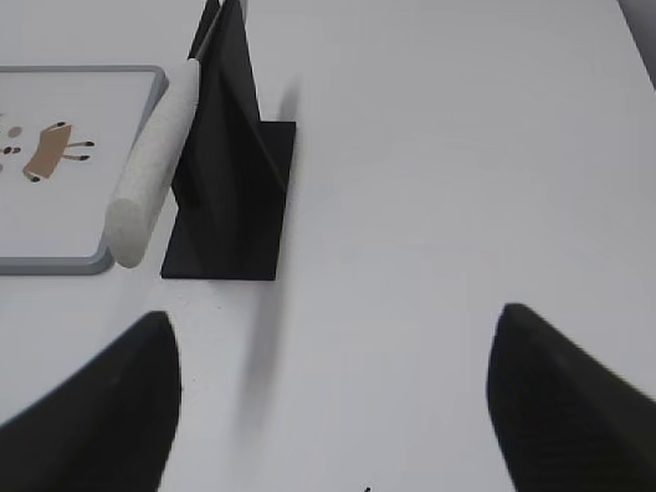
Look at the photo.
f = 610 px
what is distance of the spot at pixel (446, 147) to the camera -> 48.5 cm
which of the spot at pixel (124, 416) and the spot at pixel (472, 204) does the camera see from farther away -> the spot at pixel (472, 204)
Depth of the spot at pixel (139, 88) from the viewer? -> 53.7 cm
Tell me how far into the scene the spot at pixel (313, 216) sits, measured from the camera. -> 44.8 cm
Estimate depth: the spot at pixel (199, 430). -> 35.7 cm
